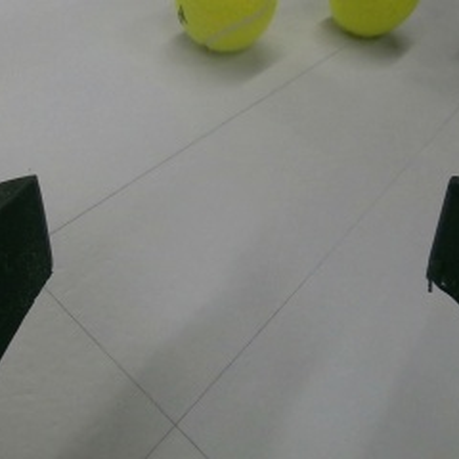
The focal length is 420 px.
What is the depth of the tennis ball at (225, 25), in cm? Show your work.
Real span ≈ 5.2 cm
Endpoints: (184, 25), (266, 25)
Span in pixels = 266 − 184 = 82 px
Distance from the camera = focal length × real span ÷ span in pixels = 420 × 5.2 ÷ 82 = 26.6 cm
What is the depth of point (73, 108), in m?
0.229
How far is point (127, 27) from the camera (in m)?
0.290
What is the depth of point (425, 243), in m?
0.198
